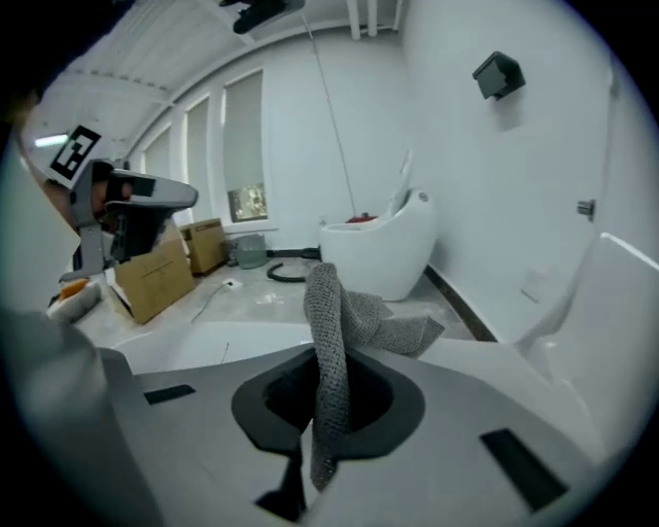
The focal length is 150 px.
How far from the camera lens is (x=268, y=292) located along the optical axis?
1098 millimetres

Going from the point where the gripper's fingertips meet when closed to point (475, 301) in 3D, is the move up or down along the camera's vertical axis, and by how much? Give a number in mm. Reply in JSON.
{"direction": "down", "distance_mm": 129}

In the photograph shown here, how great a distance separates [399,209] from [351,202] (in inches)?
36.92

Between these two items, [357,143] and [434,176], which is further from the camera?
[357,143]

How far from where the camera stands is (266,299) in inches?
40.24

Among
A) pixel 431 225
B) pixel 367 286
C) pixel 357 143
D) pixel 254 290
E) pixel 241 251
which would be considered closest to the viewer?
pixel 431 225

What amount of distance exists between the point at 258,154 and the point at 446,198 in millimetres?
2156

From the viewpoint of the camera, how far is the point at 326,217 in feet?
5.43

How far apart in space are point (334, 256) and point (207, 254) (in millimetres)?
1508

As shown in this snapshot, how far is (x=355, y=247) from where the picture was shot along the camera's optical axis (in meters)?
0.80

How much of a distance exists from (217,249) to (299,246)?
100.0 centimetres

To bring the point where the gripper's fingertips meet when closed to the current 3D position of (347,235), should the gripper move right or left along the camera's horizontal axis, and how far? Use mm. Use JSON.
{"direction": "right", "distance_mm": 80}

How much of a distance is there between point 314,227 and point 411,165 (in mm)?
1243

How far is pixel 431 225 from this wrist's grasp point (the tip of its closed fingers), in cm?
78.4

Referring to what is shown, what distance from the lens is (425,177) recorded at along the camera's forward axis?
114.1 centimetres

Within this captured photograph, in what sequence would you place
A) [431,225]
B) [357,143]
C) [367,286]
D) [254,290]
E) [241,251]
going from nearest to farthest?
1. [431,225]
2. [367,286]
3. [254,290]
4. [357,143]
5. [241,251]

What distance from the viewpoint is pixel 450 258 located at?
86.7 cm

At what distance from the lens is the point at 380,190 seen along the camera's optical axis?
1.44m

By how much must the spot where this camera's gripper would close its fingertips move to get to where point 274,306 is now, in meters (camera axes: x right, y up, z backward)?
(-0.369, -0.211, -0.837)

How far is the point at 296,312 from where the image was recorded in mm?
881

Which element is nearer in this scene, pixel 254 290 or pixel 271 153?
pixel 254 290

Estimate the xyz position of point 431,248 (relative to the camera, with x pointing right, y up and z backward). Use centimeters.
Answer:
(51.1, 8.5, -73.1)

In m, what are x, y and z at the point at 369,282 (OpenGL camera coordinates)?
(0.200, -0.100, -0.860)

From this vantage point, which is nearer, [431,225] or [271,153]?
[431,225]

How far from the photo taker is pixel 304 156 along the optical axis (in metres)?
1.47

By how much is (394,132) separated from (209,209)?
8.426 ft

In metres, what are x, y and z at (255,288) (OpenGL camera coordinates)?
(-0.617, -0.191, -1.161)
